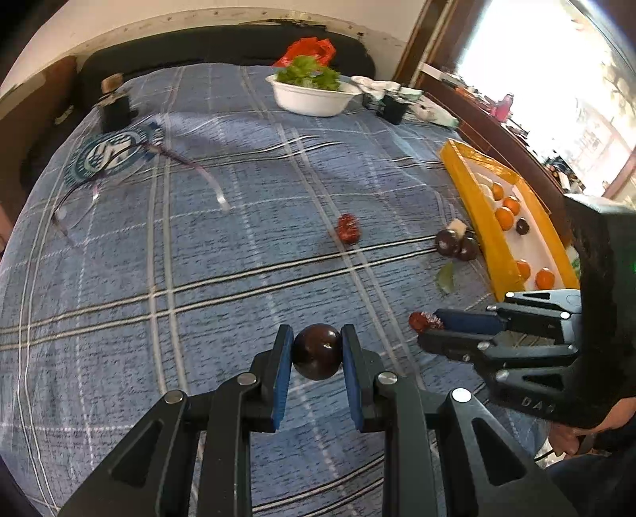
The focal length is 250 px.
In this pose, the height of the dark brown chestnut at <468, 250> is 0.02 m.
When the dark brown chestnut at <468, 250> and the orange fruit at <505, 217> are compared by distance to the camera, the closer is the dark brown chestnut.
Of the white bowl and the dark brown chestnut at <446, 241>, the white bowl is taller.
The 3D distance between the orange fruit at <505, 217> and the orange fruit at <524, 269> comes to 0.10 m.
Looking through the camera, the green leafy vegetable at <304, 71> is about 0.29 m away.
